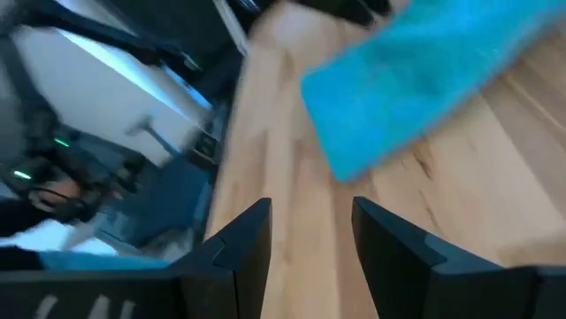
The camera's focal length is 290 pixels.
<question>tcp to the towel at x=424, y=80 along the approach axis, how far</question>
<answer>142mm ahead.</answer>
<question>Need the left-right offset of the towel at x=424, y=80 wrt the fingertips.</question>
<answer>Probably 99mm right.</answer>
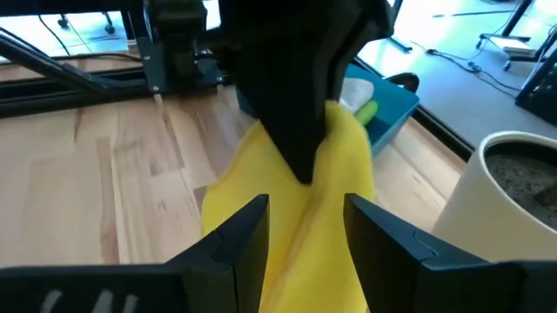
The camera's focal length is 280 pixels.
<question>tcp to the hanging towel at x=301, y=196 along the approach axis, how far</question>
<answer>29mm ahead.</answer>
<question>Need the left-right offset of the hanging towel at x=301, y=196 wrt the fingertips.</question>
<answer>Probably 1mm left.</answer>
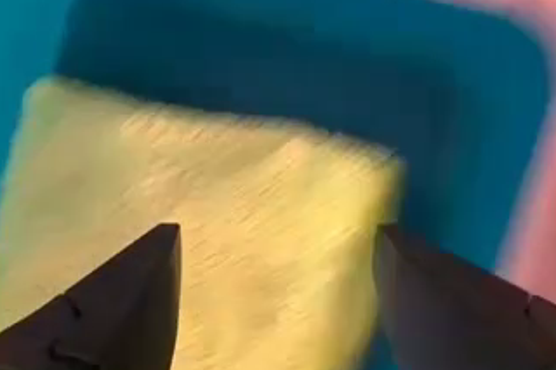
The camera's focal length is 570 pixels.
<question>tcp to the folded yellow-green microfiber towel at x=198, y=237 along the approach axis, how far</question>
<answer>98mm ahead.</answer>
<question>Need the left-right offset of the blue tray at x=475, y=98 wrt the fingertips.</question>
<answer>Probably 80mm right.</answer>
